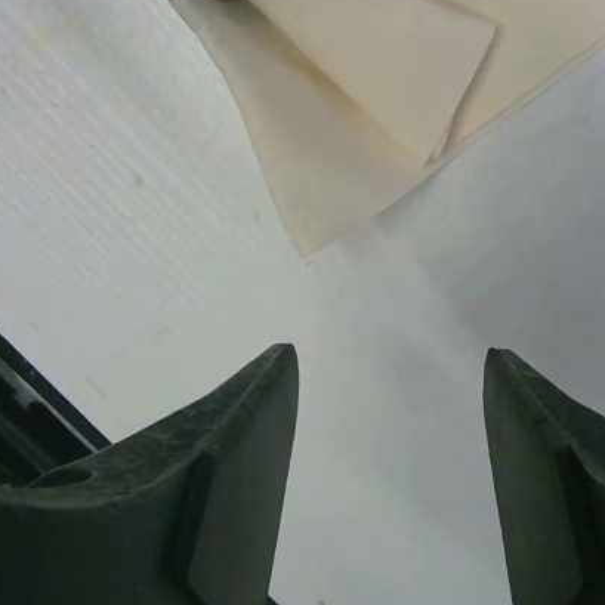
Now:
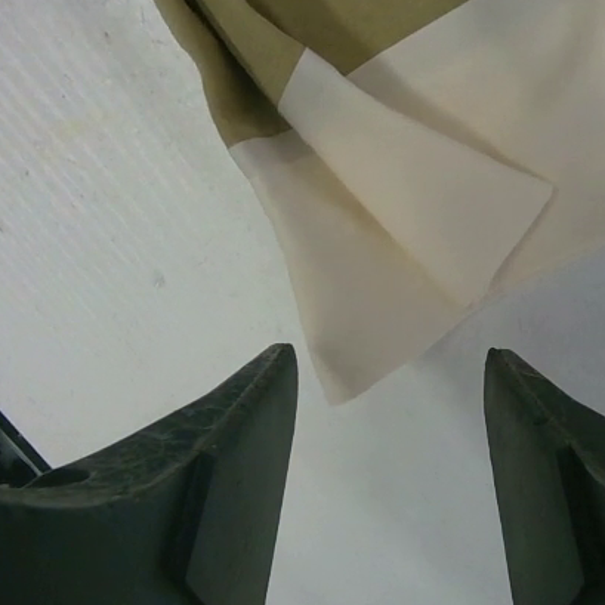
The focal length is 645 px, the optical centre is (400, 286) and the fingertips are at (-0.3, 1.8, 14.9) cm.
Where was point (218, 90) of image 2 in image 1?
out of view
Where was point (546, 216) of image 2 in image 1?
[492, 58]
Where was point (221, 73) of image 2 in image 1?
out of view
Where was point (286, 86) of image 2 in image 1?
out of view
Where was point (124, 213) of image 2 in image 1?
[97, 117]
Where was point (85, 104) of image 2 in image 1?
[48, 10]
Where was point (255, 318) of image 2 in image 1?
[231, 207]
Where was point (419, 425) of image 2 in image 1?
[400, 299]
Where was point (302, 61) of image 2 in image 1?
out of view
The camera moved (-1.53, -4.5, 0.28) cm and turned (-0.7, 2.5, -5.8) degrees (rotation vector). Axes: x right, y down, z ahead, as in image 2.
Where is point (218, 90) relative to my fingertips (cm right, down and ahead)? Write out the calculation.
Match in image 1: out of view, so can't triangulate
Depth by eye ≈ 17.1 cm
Right of the camera = (x − centre x) × depth / focal length = (218 − 400) × 17.1 / 645 = -4.8 cm
Down from the camera = (y − centre y) × depth / focal length = (90 − 286) × 17.1 / 645 = -5.2 cm
Offset = (right, down, depth) − fingertips = (-4.8, -5.2, 17.1) − (-0.3, 1.8, 14.9) = (-4.5, -7.0, 2.2) cm
Between the fingers? no
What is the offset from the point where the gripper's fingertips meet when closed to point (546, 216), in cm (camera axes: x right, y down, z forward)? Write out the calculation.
Match in image 1: (492, 58)
Lens distortion: small
Without the rotation = (492, 58) rotated by (0.7, -2.5, 5.8) degrees = (487, 60)
Disparity in y = 60 − 216 = -156 px
Pixels from centre = 60 − 286 = -226 px
Depth = (focal length × move down − pixels from centre × move ahead) / disparity = (645 × (-4.5) − (-226) × 0.28) / (-156) = (-2902.5 − (-63.28)) / (-156) = -2839.22 / (-156) = 18.2 cm
Right of the camera = (x − centre x) × depth / focal length = (546 − 400) × 18.2 / 645 = 4.1 cm
Down from the camera = (y − centre y) × depth / focal length = (216 − 286) × 18.2 / 645 = -2.0 cm
Offset = (right, down, depth) − fingertips = (4.1, -2.0, 18.2) − (-0.3, 1.8, 14.9) = (4.4, -3.8, 3.3) cm
Between the fingers? no
